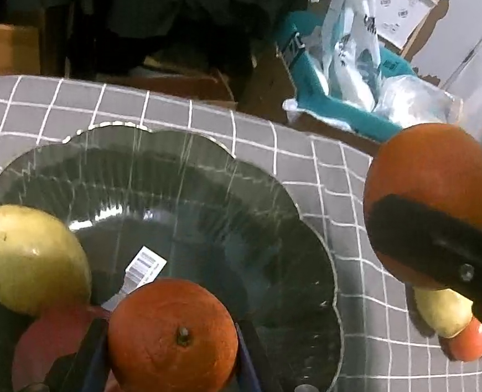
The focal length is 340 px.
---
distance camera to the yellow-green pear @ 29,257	14.5cm
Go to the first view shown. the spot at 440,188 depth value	9.2cm
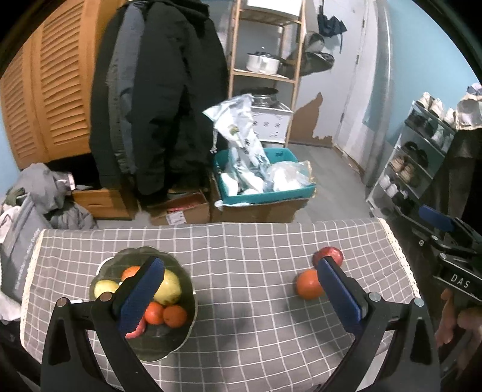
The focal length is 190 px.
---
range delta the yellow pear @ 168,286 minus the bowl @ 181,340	6.1cm
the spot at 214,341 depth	25.5cm
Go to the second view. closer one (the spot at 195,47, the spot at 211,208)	the spot at 195,47
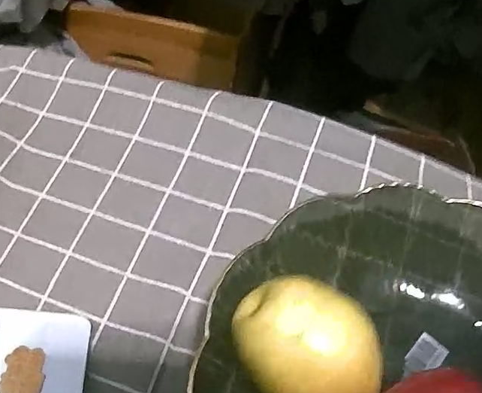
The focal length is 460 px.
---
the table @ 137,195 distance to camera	29.7cm
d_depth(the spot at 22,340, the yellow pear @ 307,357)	3.2cm
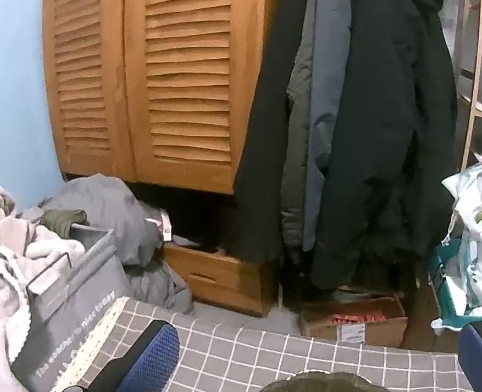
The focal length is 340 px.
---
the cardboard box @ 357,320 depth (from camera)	84.0cm
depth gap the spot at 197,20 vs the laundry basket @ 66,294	19.4cm
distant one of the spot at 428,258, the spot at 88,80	the spot at 88,80
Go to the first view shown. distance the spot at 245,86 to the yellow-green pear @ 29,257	59.9cm
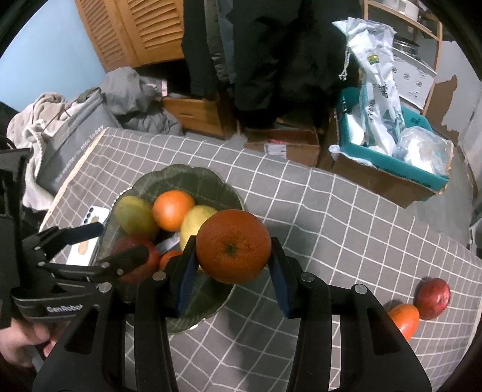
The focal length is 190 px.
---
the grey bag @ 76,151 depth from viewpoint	39.3cm
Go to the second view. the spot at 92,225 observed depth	74.0cm
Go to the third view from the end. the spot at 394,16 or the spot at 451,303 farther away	the spot at 394,16
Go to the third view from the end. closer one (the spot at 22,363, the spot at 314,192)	the spot at 22,363
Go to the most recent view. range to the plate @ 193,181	28.5cm
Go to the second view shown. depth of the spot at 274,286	37.0cm
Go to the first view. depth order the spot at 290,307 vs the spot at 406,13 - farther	the spot at 406,13
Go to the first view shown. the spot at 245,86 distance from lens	67.4cm
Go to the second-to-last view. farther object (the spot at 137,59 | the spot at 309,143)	the spot at 137,59
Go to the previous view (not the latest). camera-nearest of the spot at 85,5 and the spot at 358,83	the spot at 358,83
